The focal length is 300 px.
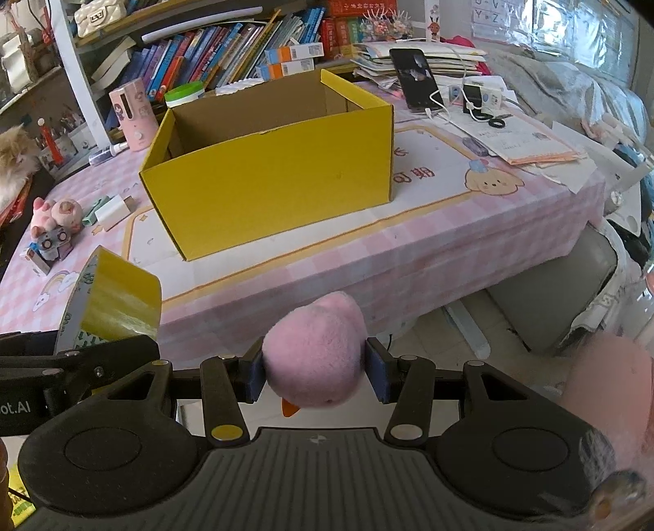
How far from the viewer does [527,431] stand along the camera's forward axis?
4.8cm

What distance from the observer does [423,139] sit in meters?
0.444

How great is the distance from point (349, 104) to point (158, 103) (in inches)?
23.65

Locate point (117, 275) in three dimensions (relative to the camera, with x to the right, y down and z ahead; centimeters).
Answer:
(-9.9, 0.2, 13.0)

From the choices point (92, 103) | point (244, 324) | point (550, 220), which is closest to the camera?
point (244, 324)

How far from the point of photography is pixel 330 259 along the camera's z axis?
296 millimetres

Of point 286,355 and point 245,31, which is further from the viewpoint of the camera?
point 245,31

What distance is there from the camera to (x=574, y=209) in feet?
1.234

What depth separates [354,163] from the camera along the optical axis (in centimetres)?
28.9

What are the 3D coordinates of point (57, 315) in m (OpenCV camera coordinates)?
(-0.331, 0.057, 0.288)

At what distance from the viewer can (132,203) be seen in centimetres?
42.0

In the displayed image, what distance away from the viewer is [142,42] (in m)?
0.524

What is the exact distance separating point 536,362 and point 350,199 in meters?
1.013

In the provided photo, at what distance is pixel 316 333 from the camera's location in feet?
0.369

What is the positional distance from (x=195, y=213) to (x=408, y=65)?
20.63 inches

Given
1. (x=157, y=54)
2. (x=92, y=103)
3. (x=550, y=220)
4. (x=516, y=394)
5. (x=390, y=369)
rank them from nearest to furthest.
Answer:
(x=516, y=394), (x=390, y=369), (x=550, y=220), (x=92, y=103), (x=157, y=54)

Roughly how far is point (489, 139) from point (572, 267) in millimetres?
435

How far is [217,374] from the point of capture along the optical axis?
0.273ft

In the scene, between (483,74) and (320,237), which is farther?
(483,74)

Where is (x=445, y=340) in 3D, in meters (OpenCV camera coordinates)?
(0.464, 0.246, 0.999)

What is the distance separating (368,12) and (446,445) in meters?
0.963

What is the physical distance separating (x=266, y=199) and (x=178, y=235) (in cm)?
9.8

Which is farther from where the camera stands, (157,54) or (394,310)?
(157,54)
